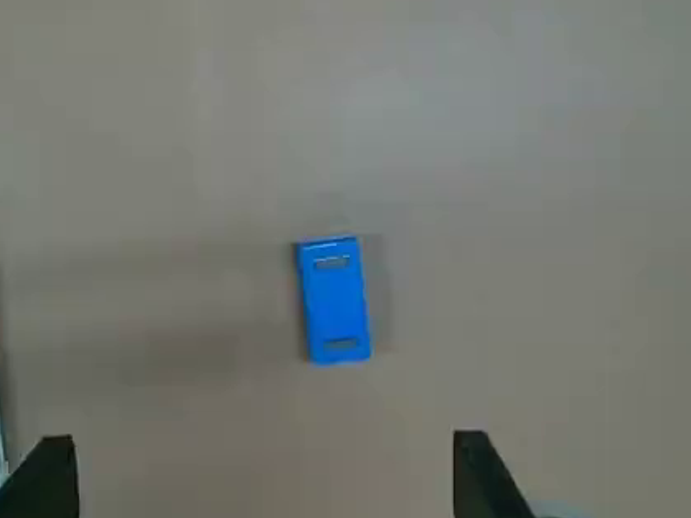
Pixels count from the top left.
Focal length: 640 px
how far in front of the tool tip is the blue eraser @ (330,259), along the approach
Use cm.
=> 39.1
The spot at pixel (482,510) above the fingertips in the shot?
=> no
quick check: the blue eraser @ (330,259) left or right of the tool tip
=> right
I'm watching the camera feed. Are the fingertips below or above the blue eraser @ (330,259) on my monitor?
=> below
